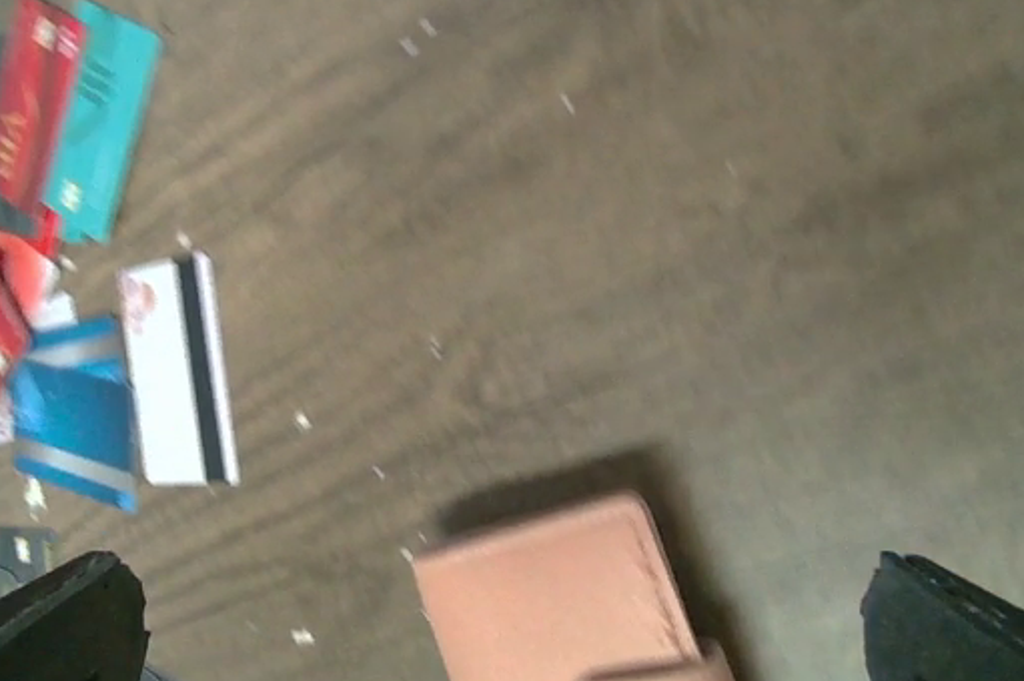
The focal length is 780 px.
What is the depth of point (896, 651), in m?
0.086
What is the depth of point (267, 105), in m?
0.266
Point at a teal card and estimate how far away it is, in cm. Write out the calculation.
Location: (123, 49)
Endpoints: (83, 240), (119, 16)
Apparent size = sqrt((119 - 83)^2 + (240 - 16)^2) = 227 px
Physical size: about 9.0 cm
Distance from the camera = focal length * physical size / apparent size = 780 * 9.0 / 227 = 30.9 cm
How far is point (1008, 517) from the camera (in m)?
0.166
